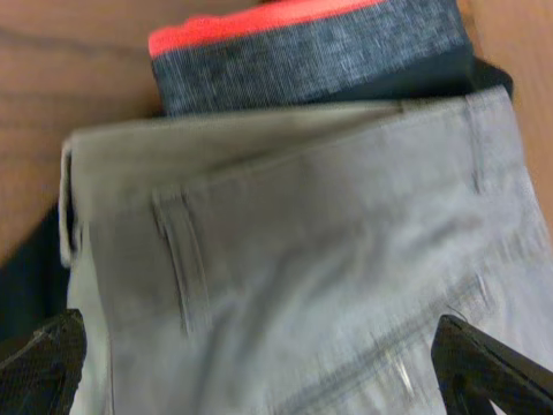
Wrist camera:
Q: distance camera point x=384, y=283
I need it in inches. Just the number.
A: 7.1
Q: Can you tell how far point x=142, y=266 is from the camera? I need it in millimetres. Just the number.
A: 138
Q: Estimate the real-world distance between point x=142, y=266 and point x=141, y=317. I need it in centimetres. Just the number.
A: 1.9
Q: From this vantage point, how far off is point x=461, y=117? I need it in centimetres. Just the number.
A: 18.9
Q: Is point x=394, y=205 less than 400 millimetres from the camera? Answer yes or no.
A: Yes.
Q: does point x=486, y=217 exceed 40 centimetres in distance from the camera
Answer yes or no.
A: No.
